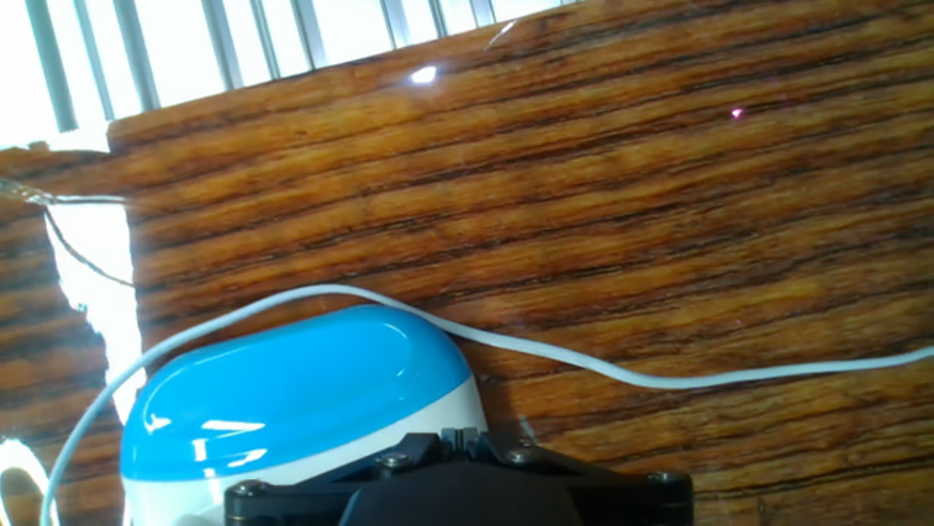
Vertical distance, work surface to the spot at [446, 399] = 3cm.
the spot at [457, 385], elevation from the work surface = 2cm.
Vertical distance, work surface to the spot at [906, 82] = 0cm.
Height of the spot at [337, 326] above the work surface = 2cm.
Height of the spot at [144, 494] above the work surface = 3cm.
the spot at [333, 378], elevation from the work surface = 3cm.
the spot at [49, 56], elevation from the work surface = 0cm.
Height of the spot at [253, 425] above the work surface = 3cm.
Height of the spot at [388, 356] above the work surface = 3cm.
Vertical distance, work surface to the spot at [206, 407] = 3cm.
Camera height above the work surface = 30cm.
